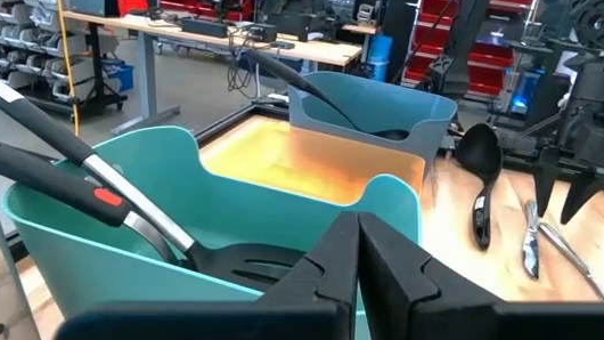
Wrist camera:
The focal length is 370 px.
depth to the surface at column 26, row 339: 8.9 inches
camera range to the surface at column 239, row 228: 16.0 inches
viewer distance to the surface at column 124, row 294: 9.3 inches
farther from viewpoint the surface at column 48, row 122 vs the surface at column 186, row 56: the surface at column 186, row 56
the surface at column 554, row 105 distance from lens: 123.3 inches
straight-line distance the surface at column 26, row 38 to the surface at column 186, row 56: 89.3 inches
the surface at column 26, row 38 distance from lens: 103.0 inches
